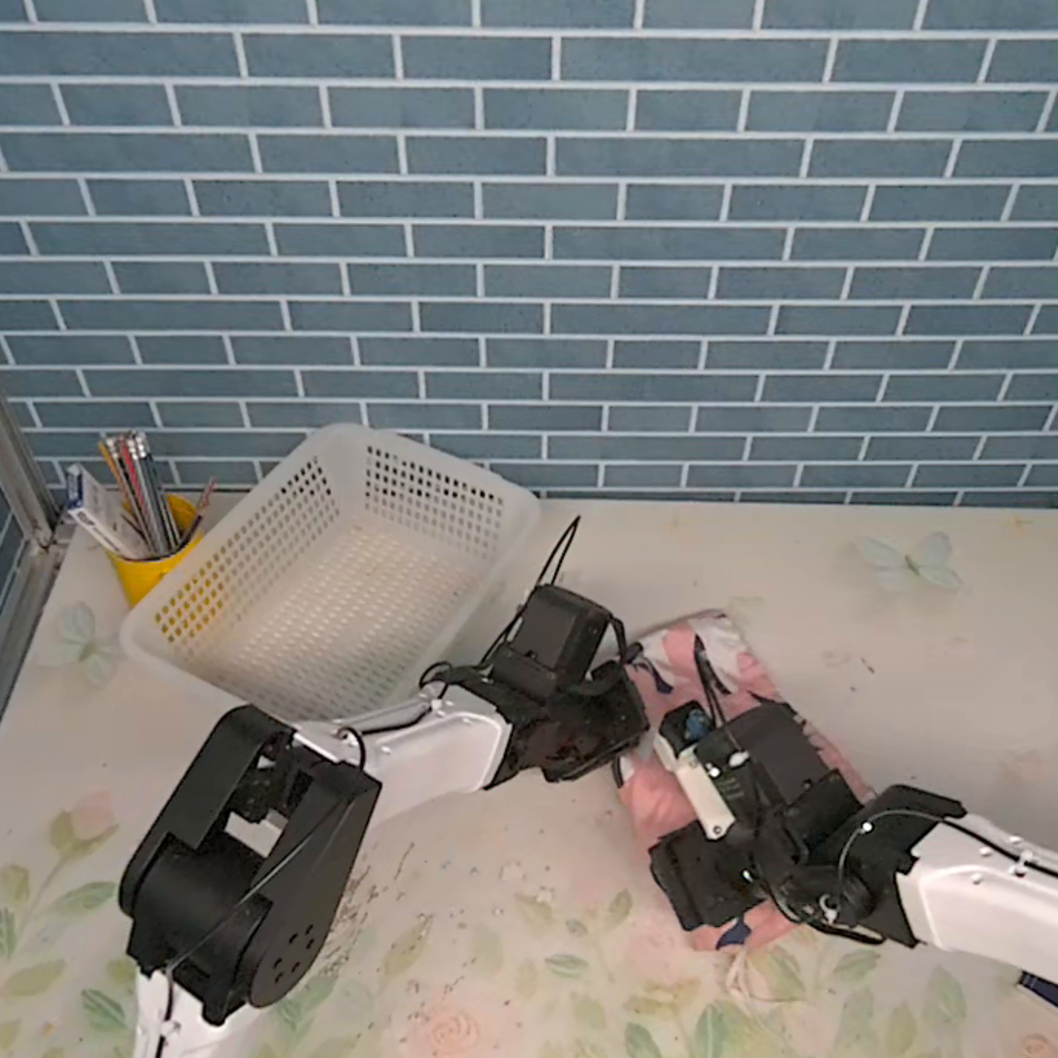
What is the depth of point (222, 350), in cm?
111.1
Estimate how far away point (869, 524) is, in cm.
124.1
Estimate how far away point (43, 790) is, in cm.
101.2
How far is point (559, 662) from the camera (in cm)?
81.0
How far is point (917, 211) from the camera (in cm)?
99.5
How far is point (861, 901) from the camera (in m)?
0.63
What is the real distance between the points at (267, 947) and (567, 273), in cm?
70.6
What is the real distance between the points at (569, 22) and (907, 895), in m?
0.69
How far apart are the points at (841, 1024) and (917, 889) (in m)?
0.34
